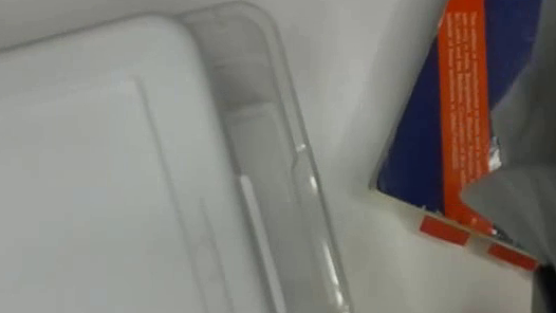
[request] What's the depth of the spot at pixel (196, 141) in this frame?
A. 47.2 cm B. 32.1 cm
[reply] B
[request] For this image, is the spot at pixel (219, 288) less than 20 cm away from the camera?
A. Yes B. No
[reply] B
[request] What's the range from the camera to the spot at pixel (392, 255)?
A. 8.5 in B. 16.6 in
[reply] B
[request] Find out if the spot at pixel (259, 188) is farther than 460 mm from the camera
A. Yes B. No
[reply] B
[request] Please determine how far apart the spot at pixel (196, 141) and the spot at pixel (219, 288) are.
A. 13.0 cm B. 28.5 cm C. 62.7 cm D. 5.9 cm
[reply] D
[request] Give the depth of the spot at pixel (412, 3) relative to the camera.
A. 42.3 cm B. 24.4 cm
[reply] A
